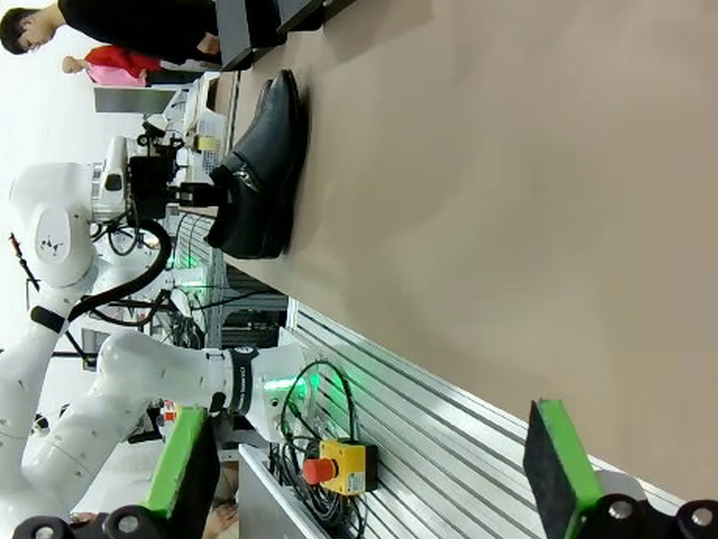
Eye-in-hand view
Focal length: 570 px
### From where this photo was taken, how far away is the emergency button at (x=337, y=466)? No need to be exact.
It's 0.79 m away.

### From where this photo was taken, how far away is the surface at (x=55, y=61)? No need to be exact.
It's 4.31 m away.

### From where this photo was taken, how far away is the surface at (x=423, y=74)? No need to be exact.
It's 0.50 m away.

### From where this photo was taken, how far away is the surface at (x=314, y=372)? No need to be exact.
It's 1.02 m away.

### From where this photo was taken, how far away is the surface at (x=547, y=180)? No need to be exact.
It's 0.35 m away.

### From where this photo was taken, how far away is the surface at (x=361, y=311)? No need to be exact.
It's 0.58 m away.

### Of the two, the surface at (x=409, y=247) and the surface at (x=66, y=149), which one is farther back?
I'd go with the surface at (x=66, y=149).

